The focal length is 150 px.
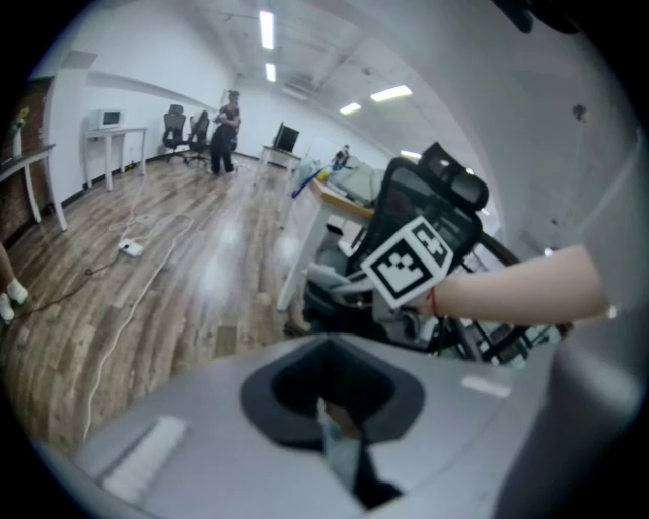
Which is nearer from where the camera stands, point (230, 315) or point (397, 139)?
point (230, 315)

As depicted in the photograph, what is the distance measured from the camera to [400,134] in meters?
3.706

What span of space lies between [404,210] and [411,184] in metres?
0.105

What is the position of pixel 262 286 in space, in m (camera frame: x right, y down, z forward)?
(-0.435, 0.187, 1.003)

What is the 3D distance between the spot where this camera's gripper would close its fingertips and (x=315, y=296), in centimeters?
17.0

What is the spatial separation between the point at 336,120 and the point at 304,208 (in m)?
4.249

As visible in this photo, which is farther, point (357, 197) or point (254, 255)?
point (254, 255)

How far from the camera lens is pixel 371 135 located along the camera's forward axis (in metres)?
4.501

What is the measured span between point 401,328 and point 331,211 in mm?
465

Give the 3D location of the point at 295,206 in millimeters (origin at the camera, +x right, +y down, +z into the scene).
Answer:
(-499, -903, 2479)

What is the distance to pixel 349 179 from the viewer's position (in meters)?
0.721

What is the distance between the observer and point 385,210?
54.4 centimetres

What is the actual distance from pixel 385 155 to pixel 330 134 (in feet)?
7.101

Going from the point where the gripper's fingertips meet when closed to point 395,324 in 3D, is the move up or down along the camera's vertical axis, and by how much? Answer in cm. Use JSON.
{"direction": "down", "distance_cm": 4.0}

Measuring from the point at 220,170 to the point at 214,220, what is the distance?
7.293 ft

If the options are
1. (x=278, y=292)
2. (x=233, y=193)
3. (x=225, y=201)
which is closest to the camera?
(x=278, y=292)

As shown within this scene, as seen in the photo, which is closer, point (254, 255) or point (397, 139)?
point (254, 255)

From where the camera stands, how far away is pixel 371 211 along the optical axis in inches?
23.68

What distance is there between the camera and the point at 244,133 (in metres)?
4.003

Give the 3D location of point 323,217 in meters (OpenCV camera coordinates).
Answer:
(-0.004, -0.160, 0.567)

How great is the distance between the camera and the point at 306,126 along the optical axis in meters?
4.163

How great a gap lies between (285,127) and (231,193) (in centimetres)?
159.6

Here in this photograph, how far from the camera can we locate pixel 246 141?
4189 mm

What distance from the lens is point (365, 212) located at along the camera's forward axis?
56.6 cm

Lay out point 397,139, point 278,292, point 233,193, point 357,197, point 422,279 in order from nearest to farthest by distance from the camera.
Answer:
point 422,279, point 357,197, point 278,292, point 233,193, point 397,139

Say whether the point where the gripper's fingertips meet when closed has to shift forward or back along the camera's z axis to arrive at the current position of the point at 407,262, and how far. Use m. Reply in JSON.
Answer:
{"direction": "forward", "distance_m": 0.040}

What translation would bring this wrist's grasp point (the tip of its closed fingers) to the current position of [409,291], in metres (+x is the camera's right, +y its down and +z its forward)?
(0.084, -0.018, 0.042)
